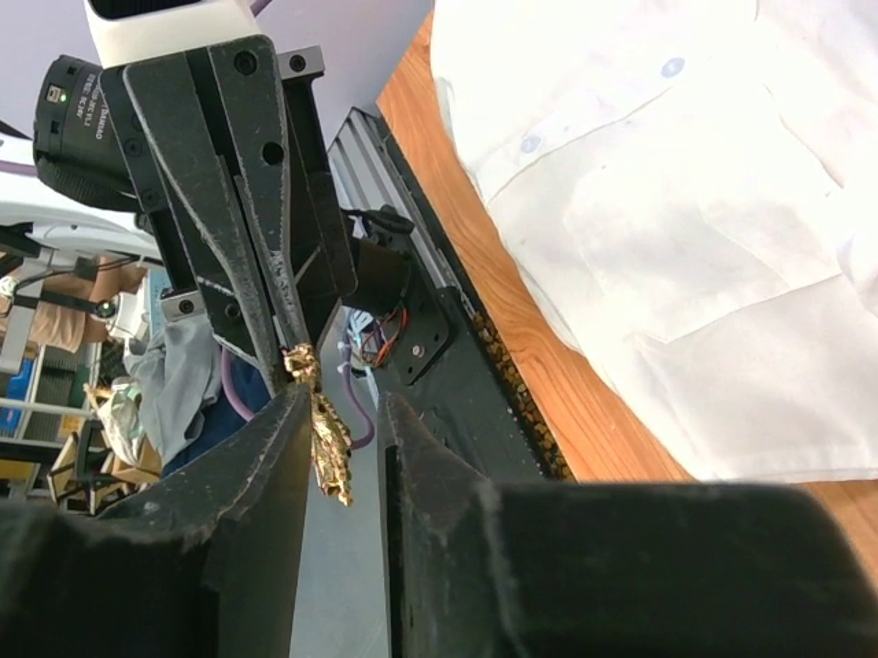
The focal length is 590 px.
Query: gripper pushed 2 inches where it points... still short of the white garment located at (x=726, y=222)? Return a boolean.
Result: true
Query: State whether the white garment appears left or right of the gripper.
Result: Right for the white garment.
